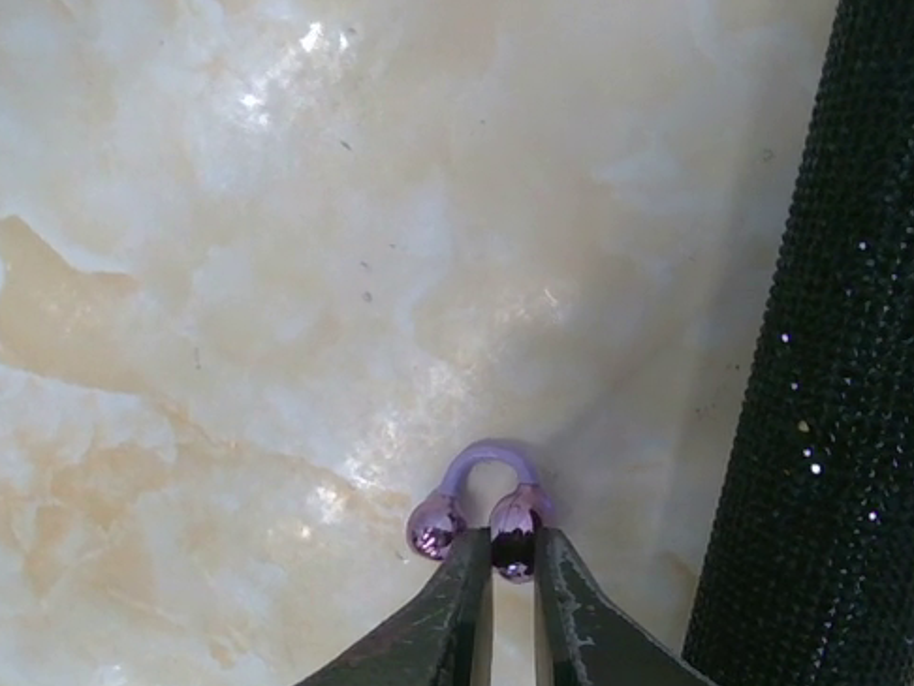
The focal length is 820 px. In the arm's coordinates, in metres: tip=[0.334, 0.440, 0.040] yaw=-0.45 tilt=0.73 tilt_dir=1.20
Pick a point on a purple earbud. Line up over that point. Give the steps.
Purple earbud: pixel (521, 510)
Spot straight below the gripper: (516, 537)
Gap right in the image ~ 0.000 m
Gap up in the image ~ 0.004 m
Image right, in the arm's axes = (cos(yaw), sin(yaw)) = (cos(-0.45), sin(-0.45)) = (0.900, -0.435)
Image up, in the arm's axes = (-sin(yaw), cos(yaw)) = (0.435, 0.900)
Move = gap right * image right + gap up * image up = 0.000 * (0.900, -0.435) + 0.004 * (0.435, 0.900) = (0.002, 0.004) m
Goal = tip + move = (0.334, 0.440) + (0.002, 0.004) = (0.336, 0.444) m
Distance to move = sqrt(0.002**2 + 0.004**2) = 0.004 m
Lined up before moving (within 0.02 m)? 0.004 < 0.02, so yes
